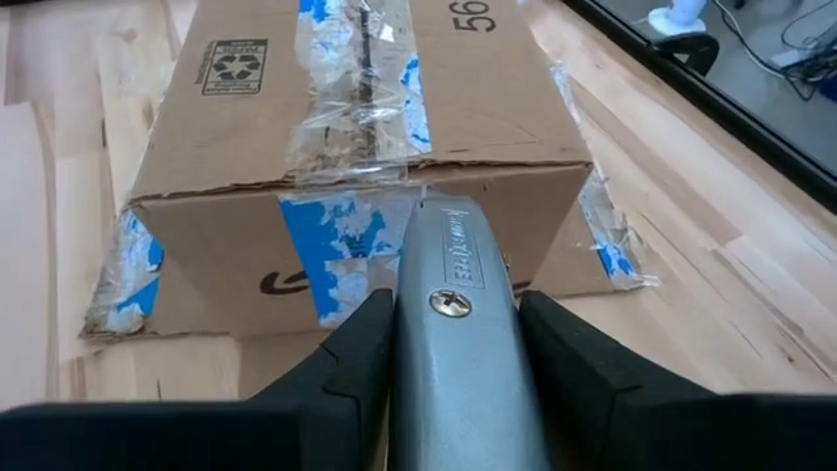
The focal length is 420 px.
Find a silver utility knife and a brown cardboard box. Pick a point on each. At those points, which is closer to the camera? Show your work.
Silver utility knife: at (466, 414), depth ≈ 7.0 cm
Brown cardboard box: at (237, 221), depth ≈ 19.6 cm
Depths: 7.0 < 19.6
Answer: silver utility knife
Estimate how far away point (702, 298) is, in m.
0.333
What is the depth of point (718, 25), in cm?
237.3
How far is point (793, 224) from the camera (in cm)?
37.9
